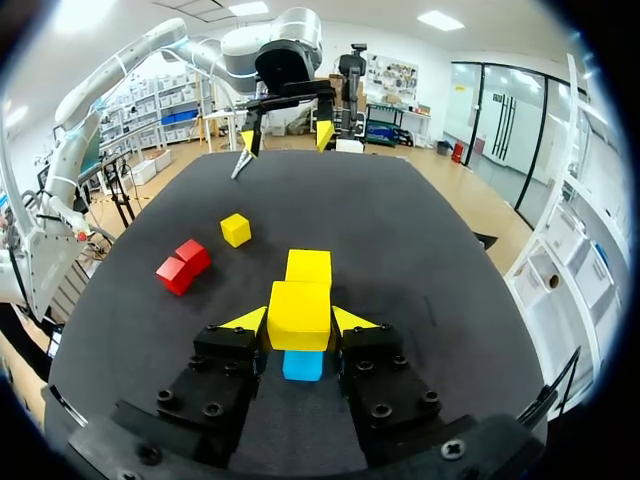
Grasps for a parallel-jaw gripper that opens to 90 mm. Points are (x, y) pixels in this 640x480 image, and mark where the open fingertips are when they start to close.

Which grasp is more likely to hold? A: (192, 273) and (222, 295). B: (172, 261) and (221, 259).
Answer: B

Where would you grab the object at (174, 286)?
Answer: [[159, 287], [213, 256]]

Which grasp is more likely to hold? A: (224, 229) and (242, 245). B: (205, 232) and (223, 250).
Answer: A

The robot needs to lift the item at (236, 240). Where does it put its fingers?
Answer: [[213, 235], [262, 230]]

